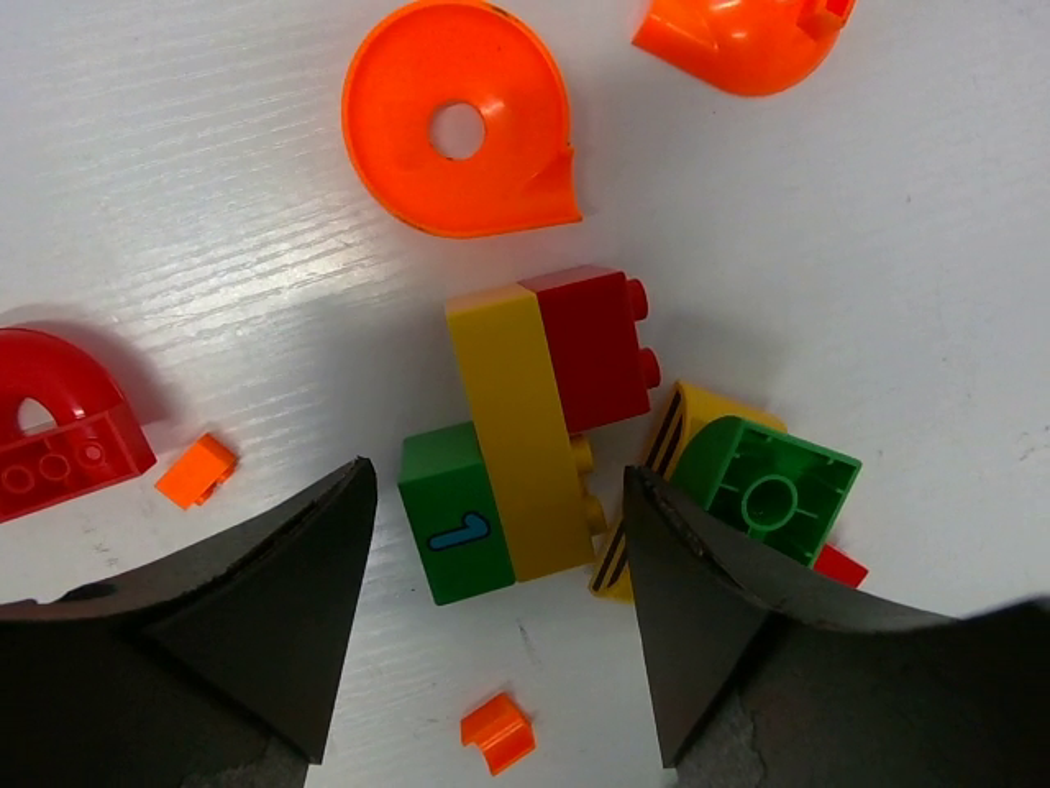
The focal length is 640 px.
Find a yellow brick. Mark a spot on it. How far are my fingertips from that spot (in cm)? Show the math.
Where the fingertips would meet: pixel (497, 474), depth ≈ 14.9 cm
Yellow brick: pixel (530, 455), depth ≈ 14.0 cm
Ahead = object depth - fingertip depth = 14.0 - 14.9 = -0.9 cm
Right of the fingertips ≈ 0.8 cm
Down from the fingertips ≈ -0.5 cm
Distance = √(ahead² + right² + down²) = √((-0.9)² + 0.8² + (-0.5)²) = 1.3 cm
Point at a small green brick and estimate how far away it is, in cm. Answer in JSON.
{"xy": [443, 483], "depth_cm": 13.9}
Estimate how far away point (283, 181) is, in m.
0.148
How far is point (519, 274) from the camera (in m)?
0.161
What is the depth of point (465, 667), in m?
0.186
